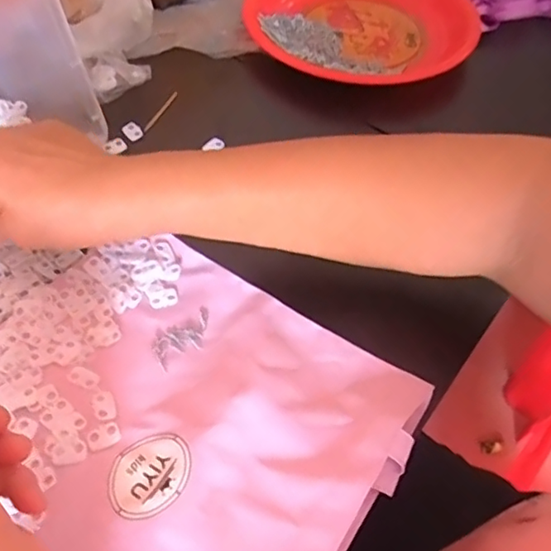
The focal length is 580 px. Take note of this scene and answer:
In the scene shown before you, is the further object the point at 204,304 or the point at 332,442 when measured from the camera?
the point at 204,304

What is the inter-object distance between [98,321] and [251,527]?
165 mm

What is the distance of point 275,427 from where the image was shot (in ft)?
1.060

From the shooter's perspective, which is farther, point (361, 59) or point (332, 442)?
point (361, 59)

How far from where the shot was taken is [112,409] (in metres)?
0.343

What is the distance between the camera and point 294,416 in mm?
330

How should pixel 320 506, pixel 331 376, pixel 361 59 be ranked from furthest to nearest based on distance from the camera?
pixel 361 59 > pixel 331 376 > pixel 320 506

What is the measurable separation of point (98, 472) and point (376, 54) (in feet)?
1.503

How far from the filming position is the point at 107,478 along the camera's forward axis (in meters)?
0.319

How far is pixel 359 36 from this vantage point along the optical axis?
592mm

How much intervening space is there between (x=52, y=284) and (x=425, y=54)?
0.405 meters

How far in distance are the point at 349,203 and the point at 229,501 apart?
0.171 meters

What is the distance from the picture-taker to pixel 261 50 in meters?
0.558

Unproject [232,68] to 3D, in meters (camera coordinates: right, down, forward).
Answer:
(-0.042, -0.201, 0.564)

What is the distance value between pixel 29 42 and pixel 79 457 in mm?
311

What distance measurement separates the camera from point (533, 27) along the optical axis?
0.646 m

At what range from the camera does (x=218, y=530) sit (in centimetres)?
28.8

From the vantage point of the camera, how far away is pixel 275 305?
0.390 m

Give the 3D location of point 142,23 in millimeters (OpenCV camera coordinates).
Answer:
(-122, -232, 536)

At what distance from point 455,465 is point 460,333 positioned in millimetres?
232

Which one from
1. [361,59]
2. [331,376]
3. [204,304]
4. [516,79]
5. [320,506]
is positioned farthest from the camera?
[516,79]

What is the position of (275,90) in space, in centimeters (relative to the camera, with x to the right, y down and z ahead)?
(0.0, -17.8, 56.0)

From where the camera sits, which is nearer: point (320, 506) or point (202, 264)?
point (320, 506)
